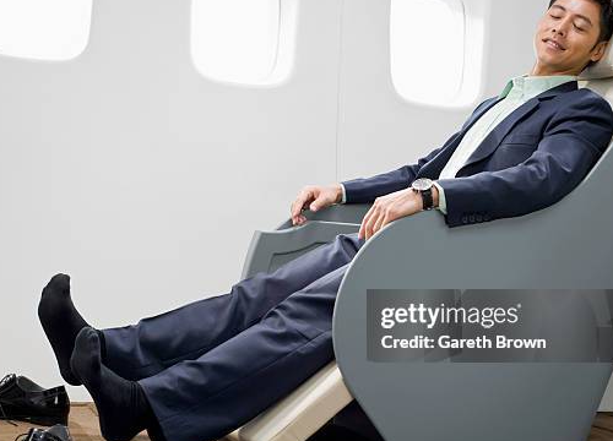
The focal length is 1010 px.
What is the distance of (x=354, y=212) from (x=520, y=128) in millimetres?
498

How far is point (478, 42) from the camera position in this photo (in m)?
3.38

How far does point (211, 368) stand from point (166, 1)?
4.61ft

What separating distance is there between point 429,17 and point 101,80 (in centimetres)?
126

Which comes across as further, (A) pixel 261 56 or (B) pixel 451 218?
(A) pixel 261 56

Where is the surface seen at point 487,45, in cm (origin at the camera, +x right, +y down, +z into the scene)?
(59, -57, 332)

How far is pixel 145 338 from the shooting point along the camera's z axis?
2053 millimetres

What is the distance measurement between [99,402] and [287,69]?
158cm

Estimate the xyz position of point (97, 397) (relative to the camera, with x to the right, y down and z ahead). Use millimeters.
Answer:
(-364, 308, 1754)

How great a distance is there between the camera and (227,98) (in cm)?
302

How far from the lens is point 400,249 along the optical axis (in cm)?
191

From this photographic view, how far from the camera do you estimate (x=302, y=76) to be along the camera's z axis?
3099 mm

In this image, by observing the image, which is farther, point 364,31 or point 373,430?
point 364,31

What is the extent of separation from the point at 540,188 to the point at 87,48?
4.79 ft

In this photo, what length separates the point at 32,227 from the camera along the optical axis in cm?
282

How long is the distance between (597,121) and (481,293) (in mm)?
471

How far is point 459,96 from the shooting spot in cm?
345

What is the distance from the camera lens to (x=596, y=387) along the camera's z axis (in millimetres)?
2079

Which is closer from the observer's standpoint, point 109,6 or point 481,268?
point 481,268

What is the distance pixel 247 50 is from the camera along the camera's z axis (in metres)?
3.25

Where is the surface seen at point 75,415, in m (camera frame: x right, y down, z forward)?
(-0.59, 0.50, 2.56)
